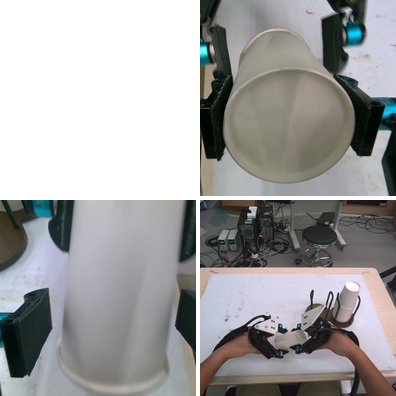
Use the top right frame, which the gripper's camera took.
Of the spot at <261, 93> and the spot at <339, 69>, the shallower in depth is the spot at <261, 93>.
In the real scene, the spot at <281, 53> and the white paper cup at <287, 110> are separated by 1 in, point to point.
Between the spot at <313, 24> and the spot at <281, 53>, the object deeper in the scene is the spot at <313, 24>.
